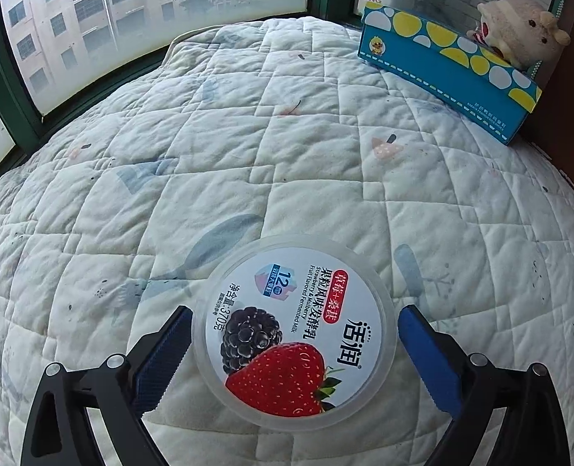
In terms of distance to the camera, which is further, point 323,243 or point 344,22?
point 344,22

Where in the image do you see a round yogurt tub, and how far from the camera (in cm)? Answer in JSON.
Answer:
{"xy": [297, 330], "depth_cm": 9.7}

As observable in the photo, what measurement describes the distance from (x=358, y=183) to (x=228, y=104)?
0.458 ft

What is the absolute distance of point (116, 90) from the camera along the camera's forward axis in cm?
25.3

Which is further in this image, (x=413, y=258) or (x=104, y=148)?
(x=104, y=148)

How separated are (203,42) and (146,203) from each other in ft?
0.913

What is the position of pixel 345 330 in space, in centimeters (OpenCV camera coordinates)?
(2.3, 4.0, 9.6)

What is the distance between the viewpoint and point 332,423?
0.078 metres

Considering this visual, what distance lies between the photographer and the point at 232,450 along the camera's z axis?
83 millimetres

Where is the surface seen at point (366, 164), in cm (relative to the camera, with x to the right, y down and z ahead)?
(5.6, -4.8, 16.8)

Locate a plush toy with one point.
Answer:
(517, 32)

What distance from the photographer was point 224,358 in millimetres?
91

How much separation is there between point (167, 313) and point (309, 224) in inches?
3.60

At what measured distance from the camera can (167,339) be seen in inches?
3.30

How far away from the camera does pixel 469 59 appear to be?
6.37 inches

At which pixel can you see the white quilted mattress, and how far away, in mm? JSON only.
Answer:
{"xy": [254, 154], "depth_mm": 173}

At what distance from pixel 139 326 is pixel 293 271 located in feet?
0.285

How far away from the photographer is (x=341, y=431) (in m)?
0.089

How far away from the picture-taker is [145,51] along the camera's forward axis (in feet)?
0.905
